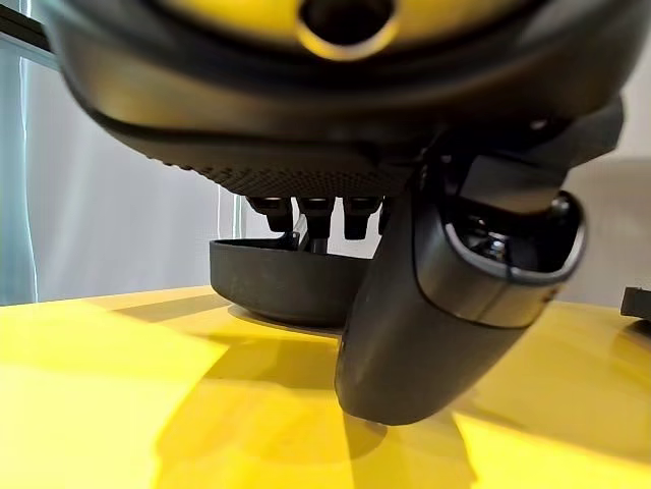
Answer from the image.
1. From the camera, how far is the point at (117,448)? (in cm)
8.4
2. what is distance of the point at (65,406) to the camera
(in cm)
10.0
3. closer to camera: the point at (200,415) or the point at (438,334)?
point at (438,334)
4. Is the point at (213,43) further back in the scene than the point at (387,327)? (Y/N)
N
